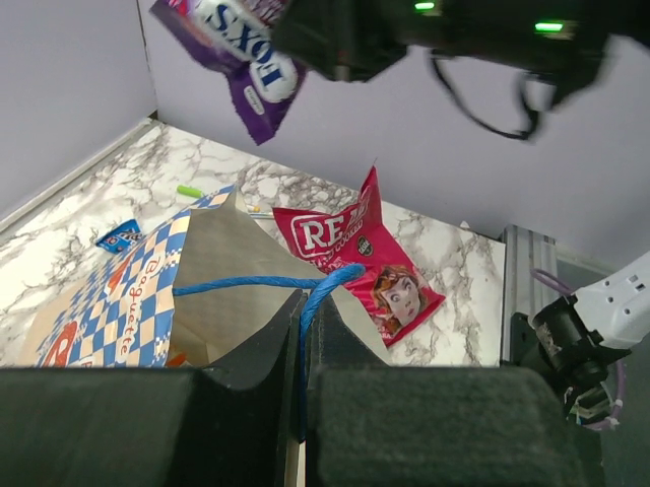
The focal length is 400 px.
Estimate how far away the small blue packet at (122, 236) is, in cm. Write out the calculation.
True size ≈ 5.5 cm
Endpoints: (104, 248), (139, 226)
Size in the image = √((139 - 104)² + (248 - 226)²) = 41 px
Distance from the camera = focal length × true size / size in the image = 400 × 5.5 / 41 = 53.7 cm
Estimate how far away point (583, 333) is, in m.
0.423
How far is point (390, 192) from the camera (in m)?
0.775
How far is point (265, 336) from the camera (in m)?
0.097
